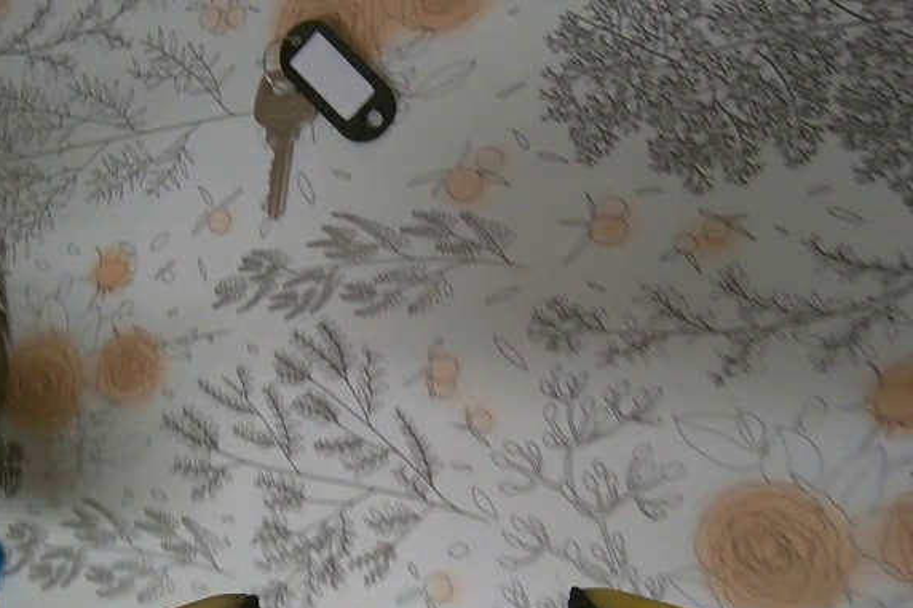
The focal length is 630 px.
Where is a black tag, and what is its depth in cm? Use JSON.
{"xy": [323, 67], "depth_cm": 21.3}
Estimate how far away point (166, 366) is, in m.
0.228
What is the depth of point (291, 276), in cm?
21.7
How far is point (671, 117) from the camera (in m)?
0.186
